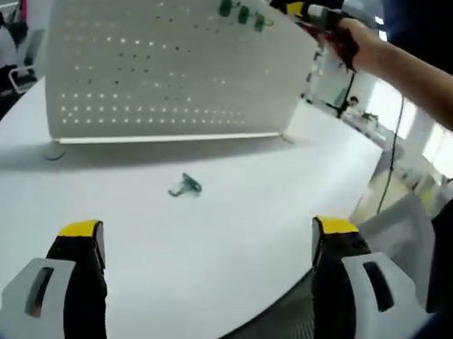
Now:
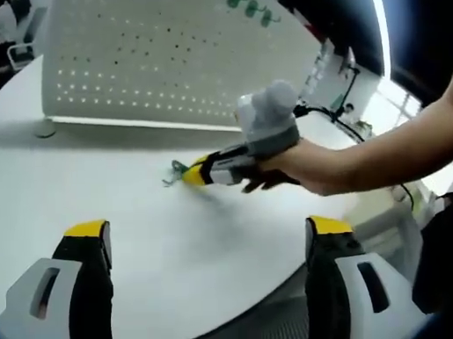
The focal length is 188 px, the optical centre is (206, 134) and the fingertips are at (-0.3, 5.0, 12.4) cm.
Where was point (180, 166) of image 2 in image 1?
[187, 177]
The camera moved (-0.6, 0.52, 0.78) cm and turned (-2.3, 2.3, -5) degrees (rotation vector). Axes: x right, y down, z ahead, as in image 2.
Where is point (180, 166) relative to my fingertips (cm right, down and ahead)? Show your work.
Match in image 1: (187, 177)
Lens distortion: small
Without the rotation = (187, 177) rotated by (2.3, -2.3, 5) degrees = (176, 167)
Disparity in x = 176 - 180 = -4 px, too small to triangulate
Estimated depth: about 29.9 cm
Right of the camera = (x - centre x) * depth / focal length = (180 - 206) * 29.9 / 188 = -4.1 cm
Down from the camera = (y - centre y) * depth / focal length = (166 - 134) * 29.9 / 188 = 5.1 cm
From the fingertips = (right, down, depth) - fingertips = (-4.1, 5.1, 29.9) - (-0.3, 5.0, 12.4) = (-3.8, 0.1, 17.5) cm
Between the fingers? no
